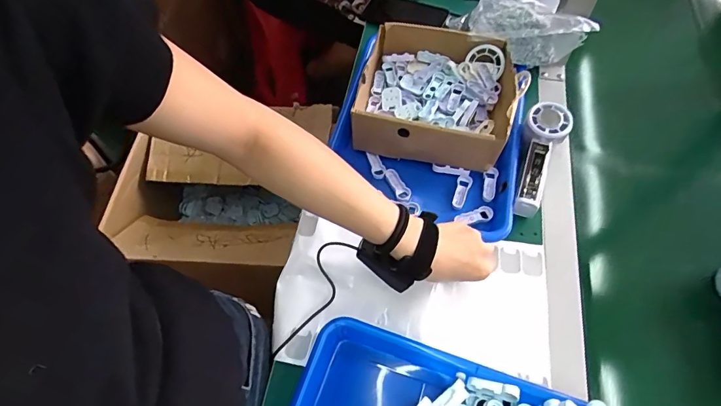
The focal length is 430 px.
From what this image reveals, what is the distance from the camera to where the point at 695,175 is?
85.9cm

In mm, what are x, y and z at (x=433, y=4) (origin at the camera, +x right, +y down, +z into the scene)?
(135, -367, 794)

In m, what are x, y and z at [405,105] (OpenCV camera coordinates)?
(0.067, -0.144, 0.633)

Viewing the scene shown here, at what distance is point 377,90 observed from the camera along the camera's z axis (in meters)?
0.670

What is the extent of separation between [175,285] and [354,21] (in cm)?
83.6

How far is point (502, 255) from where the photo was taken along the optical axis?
0.541m

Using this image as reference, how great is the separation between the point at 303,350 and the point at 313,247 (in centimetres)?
12.2

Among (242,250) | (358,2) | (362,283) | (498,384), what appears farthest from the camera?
(358,2)

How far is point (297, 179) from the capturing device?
1.239 feet

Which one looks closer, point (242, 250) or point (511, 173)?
point (511, 173)

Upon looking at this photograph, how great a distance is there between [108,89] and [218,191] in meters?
0.868

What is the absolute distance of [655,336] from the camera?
2.043 ft

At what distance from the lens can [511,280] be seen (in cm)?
53.1

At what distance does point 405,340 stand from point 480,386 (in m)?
0.087

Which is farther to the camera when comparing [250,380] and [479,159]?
[479,159]

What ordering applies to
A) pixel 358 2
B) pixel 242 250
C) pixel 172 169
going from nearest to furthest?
pixel 242 250 < pixel 172 169 < pixel 358 2

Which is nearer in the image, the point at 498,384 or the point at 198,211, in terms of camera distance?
the point at 498,384

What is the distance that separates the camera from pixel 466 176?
0.584 meters

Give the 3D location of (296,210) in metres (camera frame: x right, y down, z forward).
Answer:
(-0.156, 0.018, 1.049)

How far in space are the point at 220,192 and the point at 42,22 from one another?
90.7 centimetres

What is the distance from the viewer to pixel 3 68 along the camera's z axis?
16.5 cm

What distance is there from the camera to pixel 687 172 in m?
0.885

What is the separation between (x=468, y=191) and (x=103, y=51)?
46.1 cm
